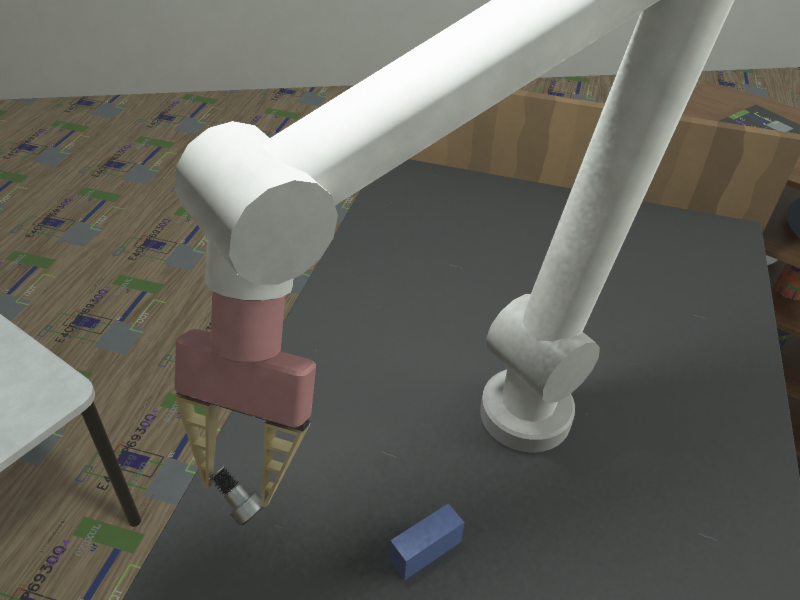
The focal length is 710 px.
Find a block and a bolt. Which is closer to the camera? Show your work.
Block: at (426, 541), depth ≈ 77.8 cm
Bolt: at (237, 496), depth ≈ 66.0 cm
Depths: 66.0 < 77.8
Closer: bolt
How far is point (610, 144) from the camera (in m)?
0.695
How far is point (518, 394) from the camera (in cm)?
89.2
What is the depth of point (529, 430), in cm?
90.4
